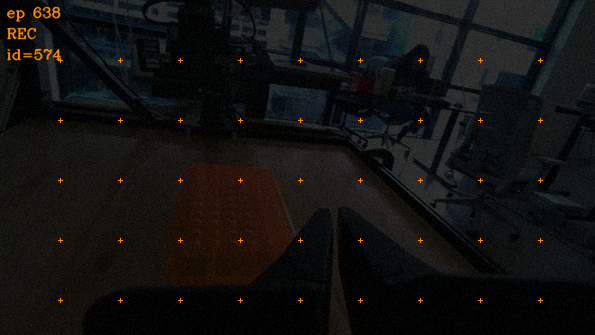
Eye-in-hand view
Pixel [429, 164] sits 10.9 feet from the camera.
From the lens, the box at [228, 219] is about 1.0 feet away.
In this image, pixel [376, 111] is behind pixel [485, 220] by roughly 1.3 feet.
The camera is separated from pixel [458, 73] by 12.5 feet.
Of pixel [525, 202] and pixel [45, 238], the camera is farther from pixel [525, 202].
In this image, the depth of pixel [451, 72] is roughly 12.5 feet.
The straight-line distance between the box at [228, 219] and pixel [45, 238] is 0.7 feet.
